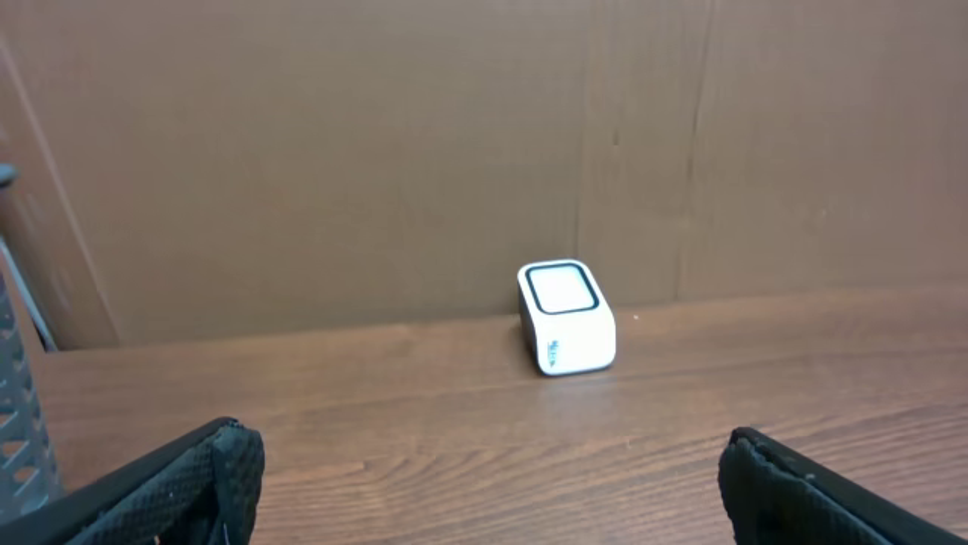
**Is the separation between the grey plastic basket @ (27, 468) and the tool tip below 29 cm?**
no

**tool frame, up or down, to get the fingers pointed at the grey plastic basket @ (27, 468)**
down

